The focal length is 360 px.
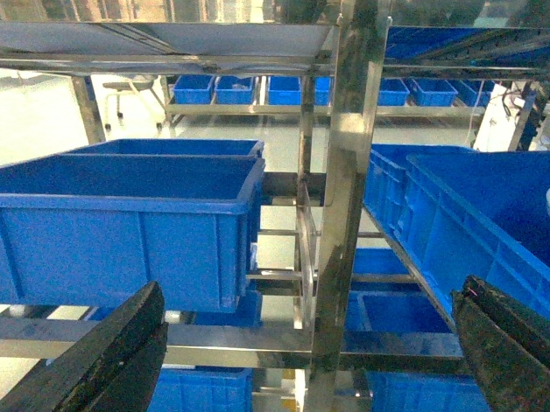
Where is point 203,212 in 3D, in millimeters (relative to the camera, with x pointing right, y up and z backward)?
(-88, -8, -438)

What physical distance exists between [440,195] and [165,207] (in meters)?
0.389

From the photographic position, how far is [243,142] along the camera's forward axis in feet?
3.450

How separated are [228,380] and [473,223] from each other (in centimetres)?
54.4

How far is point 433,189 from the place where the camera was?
0.553 metres

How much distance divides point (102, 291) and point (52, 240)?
0.315ft

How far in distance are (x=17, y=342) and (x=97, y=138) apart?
2.432 feet

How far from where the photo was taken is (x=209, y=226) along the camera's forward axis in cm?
45.3

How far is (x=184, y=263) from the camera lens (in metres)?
0.475

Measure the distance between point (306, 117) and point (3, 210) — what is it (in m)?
0.769

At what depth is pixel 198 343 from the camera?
461 millimetres

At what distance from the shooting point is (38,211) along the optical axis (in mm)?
461

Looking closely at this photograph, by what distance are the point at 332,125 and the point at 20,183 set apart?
64.8 cm

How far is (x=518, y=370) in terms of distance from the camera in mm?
75

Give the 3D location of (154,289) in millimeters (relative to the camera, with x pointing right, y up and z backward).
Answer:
(-32, -23, -95)

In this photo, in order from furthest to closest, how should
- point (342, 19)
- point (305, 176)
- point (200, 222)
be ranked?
point (305, 176)
point (200, 222)
point (342, 19)

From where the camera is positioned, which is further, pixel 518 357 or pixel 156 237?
pixel 156 237

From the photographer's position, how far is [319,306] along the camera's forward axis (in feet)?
1.317

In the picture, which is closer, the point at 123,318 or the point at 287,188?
the point at 123,318

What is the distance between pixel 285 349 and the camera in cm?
44.9

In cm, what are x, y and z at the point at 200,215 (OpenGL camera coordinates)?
(-9.3, -1.3, -44.8)

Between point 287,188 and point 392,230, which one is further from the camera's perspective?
point 287,188

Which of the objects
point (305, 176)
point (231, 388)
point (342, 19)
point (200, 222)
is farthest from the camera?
point (305, 176)
